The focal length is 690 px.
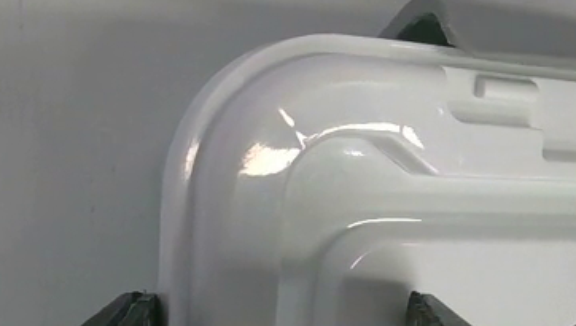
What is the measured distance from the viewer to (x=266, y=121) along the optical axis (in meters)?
0.133

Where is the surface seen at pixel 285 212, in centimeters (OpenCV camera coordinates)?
(-0.1, 1.0, 13.8)

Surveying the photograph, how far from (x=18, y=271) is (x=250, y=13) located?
13.9 centimetres

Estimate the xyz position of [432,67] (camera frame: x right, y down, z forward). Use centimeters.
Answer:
(2.9, -2.0, 14.7)

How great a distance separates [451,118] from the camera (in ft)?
0.485

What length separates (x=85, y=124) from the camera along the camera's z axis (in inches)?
10.67

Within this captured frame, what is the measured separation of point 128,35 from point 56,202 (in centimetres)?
7.1

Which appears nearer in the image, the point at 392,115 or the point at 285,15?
the point at 392,115

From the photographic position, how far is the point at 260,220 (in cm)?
13.4

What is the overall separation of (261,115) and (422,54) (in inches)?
1.48

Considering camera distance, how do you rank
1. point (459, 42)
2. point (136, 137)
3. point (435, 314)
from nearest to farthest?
point (435, 314) → point (459, 42) → point (136, 137)

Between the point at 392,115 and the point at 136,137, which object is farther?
the point at 136,137

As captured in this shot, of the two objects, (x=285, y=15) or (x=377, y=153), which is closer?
(x=377, y=153)

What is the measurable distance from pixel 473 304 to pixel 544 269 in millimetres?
21

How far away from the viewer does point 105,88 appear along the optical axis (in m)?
0.273

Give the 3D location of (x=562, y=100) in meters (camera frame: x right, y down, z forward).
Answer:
(0.062, -0.014, 0.160)

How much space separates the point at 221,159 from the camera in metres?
0.132

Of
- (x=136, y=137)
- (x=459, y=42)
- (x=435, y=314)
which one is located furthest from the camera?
(x=136, y=137)

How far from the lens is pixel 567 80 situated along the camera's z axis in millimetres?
160

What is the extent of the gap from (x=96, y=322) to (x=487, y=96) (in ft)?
0.307

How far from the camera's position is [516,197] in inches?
6.18

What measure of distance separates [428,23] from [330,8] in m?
0.145

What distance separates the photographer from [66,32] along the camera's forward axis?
0.874ft
